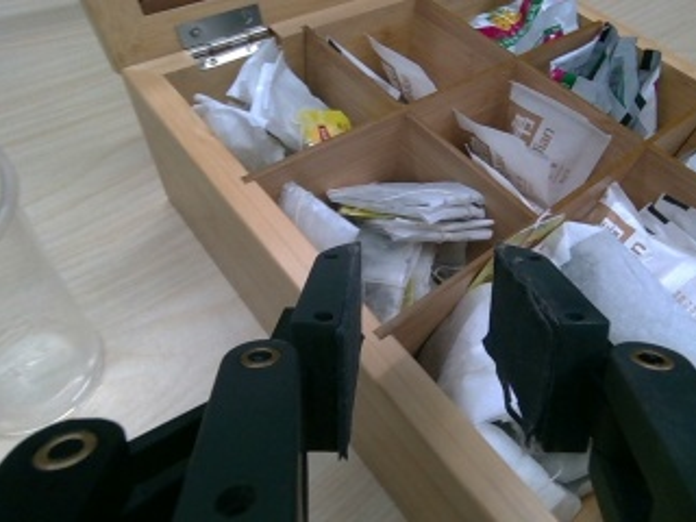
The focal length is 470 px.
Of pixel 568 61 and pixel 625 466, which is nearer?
pixel 625 466

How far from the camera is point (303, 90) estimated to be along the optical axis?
0.675 ft

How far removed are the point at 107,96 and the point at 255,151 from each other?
176mm

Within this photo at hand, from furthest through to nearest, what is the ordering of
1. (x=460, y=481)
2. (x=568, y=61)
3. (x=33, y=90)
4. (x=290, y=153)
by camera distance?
(x=33, y=90), (x=568, y=61), (x=290, y=153), (x=460, y=481)

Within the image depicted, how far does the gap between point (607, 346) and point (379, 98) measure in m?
0.151

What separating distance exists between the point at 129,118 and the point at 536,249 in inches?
9.86

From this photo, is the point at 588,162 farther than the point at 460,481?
Yes

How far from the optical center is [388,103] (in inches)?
7.55

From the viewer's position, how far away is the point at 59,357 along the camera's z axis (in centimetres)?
16.7

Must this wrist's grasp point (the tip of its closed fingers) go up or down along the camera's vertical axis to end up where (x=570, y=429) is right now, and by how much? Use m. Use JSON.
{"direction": "down", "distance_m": 0.021}

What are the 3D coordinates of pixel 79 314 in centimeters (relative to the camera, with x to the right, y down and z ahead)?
(-9.8, 2.0, 18.3)

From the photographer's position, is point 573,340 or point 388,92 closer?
point 573,340

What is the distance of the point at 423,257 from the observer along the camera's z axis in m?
0.165

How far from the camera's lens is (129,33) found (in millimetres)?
192

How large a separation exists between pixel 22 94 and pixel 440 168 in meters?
0.266

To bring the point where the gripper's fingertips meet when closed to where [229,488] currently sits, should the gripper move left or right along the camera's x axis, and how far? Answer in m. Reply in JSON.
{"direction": "left", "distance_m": 0.032}

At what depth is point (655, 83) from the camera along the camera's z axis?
0.724 ft

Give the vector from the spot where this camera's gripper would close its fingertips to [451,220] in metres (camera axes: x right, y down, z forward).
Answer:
(0.016, -0.021, 0.046)

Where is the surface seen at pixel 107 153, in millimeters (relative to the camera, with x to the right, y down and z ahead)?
(-132, -59, 272)

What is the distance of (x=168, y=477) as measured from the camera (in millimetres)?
66

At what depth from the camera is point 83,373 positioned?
184 millimetres

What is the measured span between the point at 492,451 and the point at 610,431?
47 mm

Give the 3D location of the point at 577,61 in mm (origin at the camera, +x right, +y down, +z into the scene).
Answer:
(113, -98, 222)

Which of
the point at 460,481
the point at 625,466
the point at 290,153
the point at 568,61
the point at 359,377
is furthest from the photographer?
the point at 568,61

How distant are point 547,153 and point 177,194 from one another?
0.171 metres

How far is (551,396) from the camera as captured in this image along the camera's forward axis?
0.074m

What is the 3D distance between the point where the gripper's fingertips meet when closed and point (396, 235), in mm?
43
